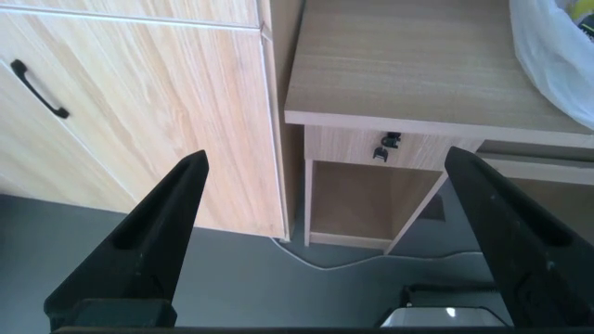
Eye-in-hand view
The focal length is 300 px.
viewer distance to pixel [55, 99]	57.1 cm.
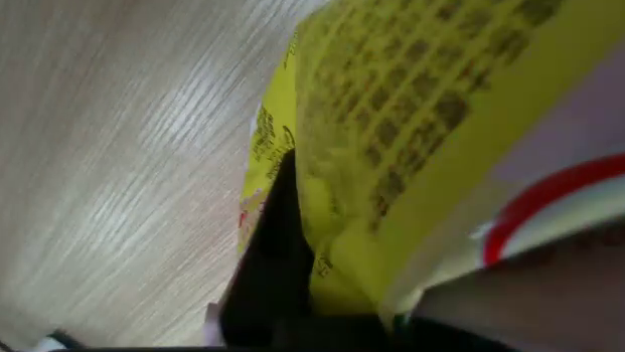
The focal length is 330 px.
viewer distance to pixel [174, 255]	23.3 cm.
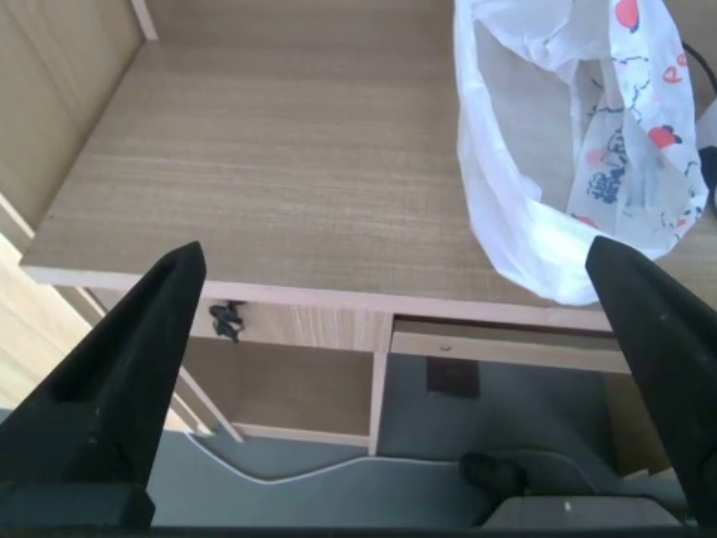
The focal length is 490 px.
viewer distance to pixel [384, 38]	60.9 cm.
